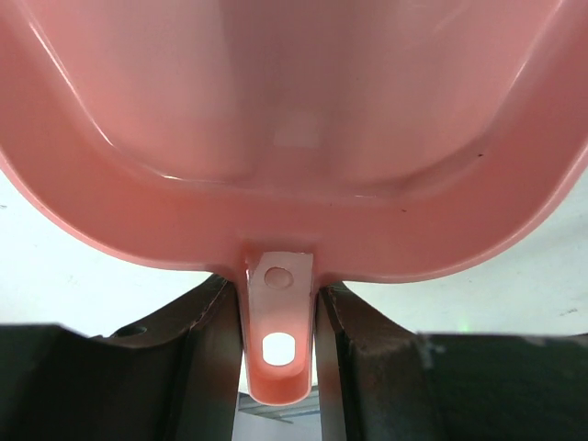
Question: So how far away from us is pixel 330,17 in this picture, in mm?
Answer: about 81 millimetres

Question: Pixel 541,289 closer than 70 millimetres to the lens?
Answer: no

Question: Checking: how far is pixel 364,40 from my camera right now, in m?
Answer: about 0.084 metres

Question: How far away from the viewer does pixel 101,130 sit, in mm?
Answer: about 110 millimetres

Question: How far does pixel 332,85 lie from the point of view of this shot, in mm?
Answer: about 93 millimetres

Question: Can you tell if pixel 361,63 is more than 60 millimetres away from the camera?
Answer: yes

